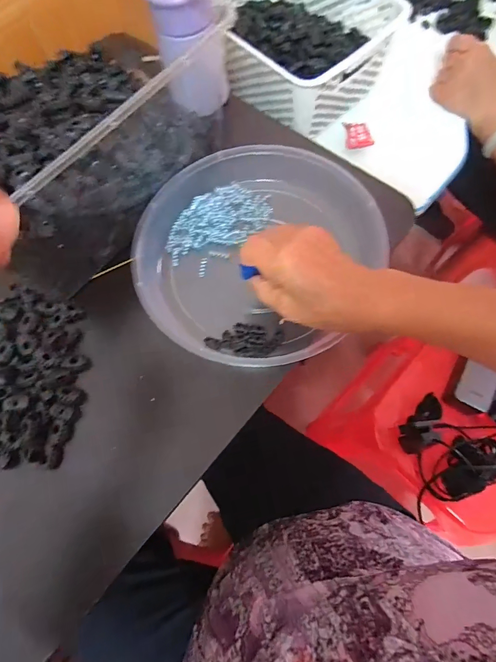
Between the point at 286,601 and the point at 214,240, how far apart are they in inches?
13.20

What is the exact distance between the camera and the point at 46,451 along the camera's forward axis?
31.9 centimetres

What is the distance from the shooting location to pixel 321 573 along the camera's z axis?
1.034 feet

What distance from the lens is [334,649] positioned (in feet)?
0.78

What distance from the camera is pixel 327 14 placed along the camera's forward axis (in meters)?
0.55

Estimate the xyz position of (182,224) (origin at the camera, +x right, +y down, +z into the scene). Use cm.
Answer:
(-7.1, -11.5, 39.5)

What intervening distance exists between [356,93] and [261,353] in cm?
45.4

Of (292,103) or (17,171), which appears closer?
(17,171)

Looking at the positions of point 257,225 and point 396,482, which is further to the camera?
point 396,482

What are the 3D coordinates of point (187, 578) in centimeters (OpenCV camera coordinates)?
(-8.3, 34.3, 50.8)

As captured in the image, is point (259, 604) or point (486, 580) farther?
point (259, 604)

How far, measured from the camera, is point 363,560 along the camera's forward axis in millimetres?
325

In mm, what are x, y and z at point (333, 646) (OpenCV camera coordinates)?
(56, 206, 240)

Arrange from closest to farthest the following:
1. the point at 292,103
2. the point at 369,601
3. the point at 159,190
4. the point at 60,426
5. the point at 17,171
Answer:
the point at 369,601, the point at 17,171, the point at 60,426, the point at 159,190, the point at 292,103

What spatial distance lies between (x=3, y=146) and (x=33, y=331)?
16.3 centimetres

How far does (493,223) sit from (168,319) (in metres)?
0.65

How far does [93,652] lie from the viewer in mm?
404

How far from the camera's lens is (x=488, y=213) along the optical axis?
66.9 centimetres

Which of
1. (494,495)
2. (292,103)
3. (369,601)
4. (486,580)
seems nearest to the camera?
(486,580)

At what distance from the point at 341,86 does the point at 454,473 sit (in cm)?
56.6

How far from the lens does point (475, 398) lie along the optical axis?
1.798ft

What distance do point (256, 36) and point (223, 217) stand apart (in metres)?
0.36

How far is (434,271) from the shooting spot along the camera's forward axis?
1.03m
